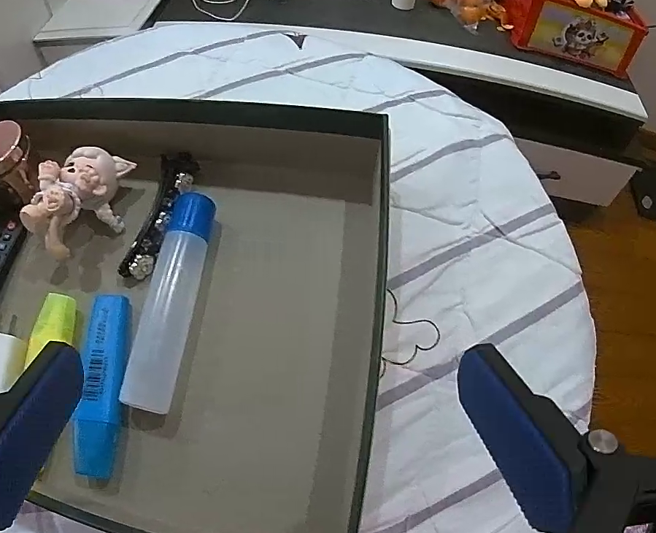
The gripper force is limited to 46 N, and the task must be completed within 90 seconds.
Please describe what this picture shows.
The picture shows two blue-padded gripper fingers above a cloth-covered table, where a dark-rimmed tray holds a small figurine, a decorated black hair accessory, highlighters and a translucent tube.
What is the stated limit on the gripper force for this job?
46 N
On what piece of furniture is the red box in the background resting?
On a dark-topped cabinet
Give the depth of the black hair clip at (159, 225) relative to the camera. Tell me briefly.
The camera sees the black hair clip at (159, 225) at a depth of 9.8 inches.
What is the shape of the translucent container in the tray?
The translucent container is a long, slender cylinder.
